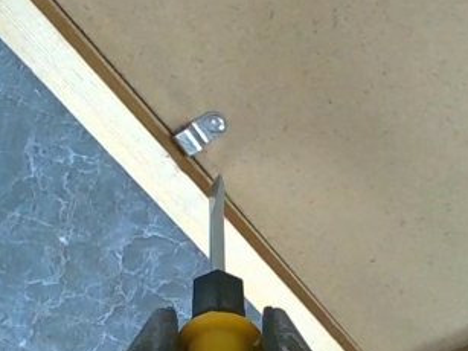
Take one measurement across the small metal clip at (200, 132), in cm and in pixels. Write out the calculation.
Physical size ≈ 1.6 cm
Endpoints: (180, 148), (223, 117)
Size in the image = sqrt((223 - 180)^2 + (148 - 117)^2) = 53 px
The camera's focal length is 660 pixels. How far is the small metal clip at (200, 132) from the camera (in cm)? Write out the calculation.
Distance = focal length * physical size / size in the image = 660 * 1.6 / 53 = 19.9 cm
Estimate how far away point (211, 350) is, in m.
0.12
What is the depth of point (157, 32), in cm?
17.7
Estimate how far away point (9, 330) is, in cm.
27.2
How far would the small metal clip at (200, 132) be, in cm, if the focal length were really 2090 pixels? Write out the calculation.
Distance = focal length * physical size / size in the image = 2090 * 1.6 / 53 = 63.1 cm
